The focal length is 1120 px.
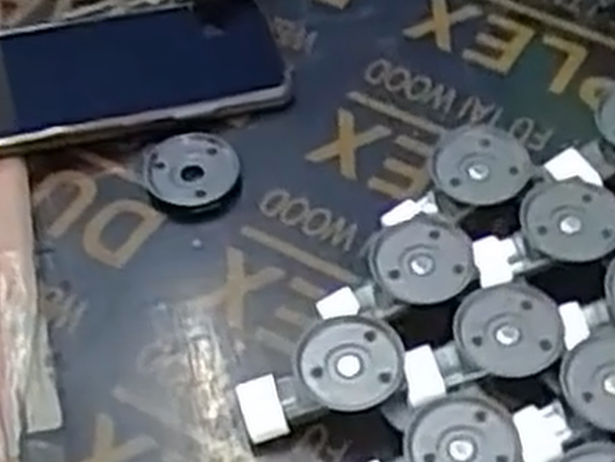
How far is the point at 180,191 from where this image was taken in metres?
0.52

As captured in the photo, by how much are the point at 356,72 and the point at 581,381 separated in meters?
0.21

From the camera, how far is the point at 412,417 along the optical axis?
42.6cm

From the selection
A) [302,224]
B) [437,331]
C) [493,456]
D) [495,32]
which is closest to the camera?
[493,456]

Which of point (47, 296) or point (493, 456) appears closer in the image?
point (493, 456)

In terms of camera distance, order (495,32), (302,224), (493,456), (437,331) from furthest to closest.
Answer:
(495,32) → (302,224) → (437,331) → (493,456)

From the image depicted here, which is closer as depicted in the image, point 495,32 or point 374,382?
point 374,382

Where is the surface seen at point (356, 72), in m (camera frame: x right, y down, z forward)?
(0.024, -0.078, 0.567)

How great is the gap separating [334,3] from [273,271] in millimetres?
175

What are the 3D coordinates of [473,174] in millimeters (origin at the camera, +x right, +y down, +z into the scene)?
(73, -24, 498)

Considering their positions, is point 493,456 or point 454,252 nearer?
point 493,456

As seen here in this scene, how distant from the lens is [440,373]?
450mm

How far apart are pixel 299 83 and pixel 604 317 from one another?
0.631 feet

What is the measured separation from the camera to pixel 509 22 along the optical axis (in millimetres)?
590

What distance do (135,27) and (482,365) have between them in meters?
0.26

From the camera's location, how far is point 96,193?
0.53m

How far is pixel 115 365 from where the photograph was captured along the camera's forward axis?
46.3 cm

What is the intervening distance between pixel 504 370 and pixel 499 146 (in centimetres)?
11.1

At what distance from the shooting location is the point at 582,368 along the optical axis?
16.98 inches

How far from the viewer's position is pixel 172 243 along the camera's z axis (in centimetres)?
50.8

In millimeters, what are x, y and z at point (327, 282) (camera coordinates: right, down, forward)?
(9, 23, 488)

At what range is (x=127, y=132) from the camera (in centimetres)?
53.2

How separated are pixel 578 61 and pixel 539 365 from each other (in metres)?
0.20
